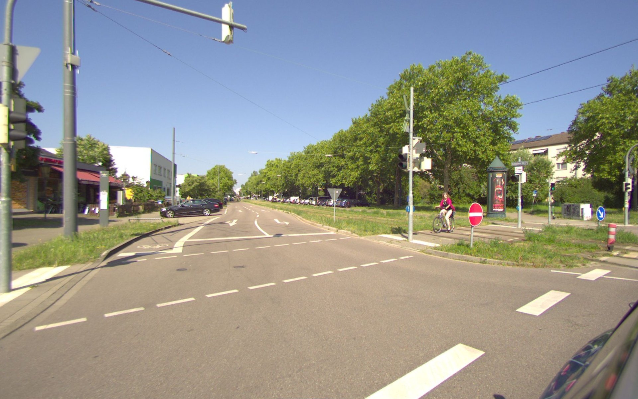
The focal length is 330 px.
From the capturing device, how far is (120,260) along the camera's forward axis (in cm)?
784

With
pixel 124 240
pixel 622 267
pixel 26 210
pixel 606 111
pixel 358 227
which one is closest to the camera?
pixel 622 267

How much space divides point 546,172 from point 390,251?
51.0 meters

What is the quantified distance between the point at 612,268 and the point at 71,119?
1426 centimetres

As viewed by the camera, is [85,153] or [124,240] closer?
[124,240]

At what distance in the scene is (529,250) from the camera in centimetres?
892

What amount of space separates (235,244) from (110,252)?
339 centimetres

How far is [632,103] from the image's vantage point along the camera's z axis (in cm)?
2816

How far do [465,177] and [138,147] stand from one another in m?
54.7

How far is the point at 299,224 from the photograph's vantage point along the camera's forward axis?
18.3m

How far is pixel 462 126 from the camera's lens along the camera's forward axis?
101 feet

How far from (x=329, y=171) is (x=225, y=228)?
5306 cm

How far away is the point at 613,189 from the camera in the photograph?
57777 millimetres

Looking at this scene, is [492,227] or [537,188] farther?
[537,188]

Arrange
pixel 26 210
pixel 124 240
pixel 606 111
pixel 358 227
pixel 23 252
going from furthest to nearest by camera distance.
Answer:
pixel 606 111 > pixel 26 210 > pixel 358 227 > pixel 124 240 > pixel 23 252

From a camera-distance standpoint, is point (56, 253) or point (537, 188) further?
point (537, 188)

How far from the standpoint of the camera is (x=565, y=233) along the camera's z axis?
13808mm

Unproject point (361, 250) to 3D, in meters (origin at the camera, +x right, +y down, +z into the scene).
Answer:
(1.17, 1.36, 9.21)

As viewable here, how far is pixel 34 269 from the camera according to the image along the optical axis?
22.9ft

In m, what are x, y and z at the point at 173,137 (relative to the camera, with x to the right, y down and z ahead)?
(-20.81, -8.54, 46.73)

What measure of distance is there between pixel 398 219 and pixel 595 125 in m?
23.0

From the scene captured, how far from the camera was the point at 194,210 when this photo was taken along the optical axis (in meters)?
27.7

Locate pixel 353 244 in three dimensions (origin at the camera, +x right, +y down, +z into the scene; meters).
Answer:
(1.08, 1.35, 10.28)
